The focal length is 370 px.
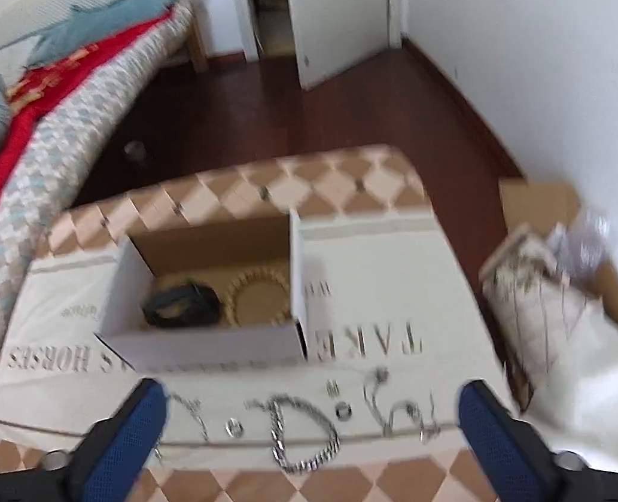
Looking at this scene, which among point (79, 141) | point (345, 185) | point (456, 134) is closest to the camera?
point (345, 185)

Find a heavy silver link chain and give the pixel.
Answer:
[306, 441]

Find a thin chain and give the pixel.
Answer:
(195, 414)

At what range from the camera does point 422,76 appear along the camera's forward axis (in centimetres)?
167.3

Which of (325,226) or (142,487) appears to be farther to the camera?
(325,226)

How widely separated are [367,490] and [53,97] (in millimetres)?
1169

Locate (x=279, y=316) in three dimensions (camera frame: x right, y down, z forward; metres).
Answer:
(-0.028, 0.062, 0.347)

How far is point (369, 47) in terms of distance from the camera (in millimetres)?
1834

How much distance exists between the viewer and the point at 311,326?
340 mm

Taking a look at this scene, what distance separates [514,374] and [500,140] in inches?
33.27

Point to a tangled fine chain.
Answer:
(404, 414)

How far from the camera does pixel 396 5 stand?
175.3cm

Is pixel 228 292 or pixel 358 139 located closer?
pixel 228 292

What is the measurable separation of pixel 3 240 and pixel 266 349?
0.540 meters

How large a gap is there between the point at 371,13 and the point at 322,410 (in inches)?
80.37

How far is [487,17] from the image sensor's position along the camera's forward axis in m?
0.987

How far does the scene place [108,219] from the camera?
477 mm

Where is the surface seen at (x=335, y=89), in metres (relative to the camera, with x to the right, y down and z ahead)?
(0.124, -0.758, 1.612)

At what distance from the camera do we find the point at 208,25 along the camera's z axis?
70.88 inches

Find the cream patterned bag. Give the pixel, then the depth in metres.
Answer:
(566, 351), 0.515 metres

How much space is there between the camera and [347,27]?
63.57 inches
